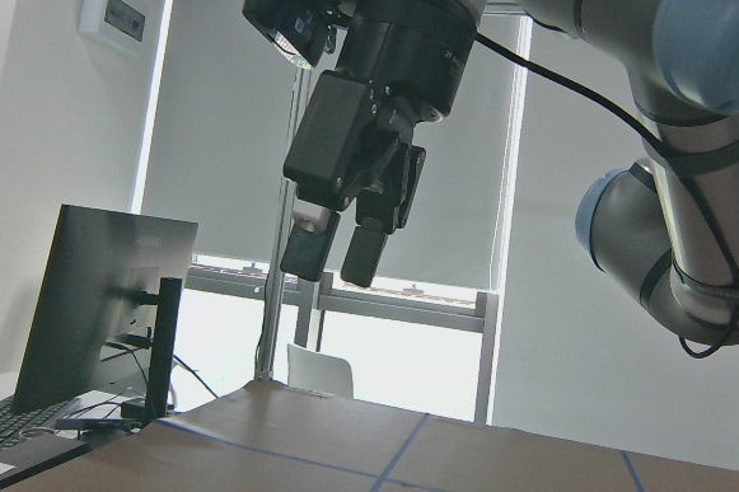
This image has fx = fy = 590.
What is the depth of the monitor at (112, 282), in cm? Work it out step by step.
Actual span ~ 29.7 cm
Edges: (86, 390), (130, 214)
Span in the image = sqrt((130 - 86)**2 + (390 - 214)**2) = 181 px
Depth = focal length * actual span / span in the image = 590 * 29.7 / 181 = 96.8 cm
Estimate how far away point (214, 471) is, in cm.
85.2
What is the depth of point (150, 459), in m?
0.86
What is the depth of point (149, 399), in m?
1.09
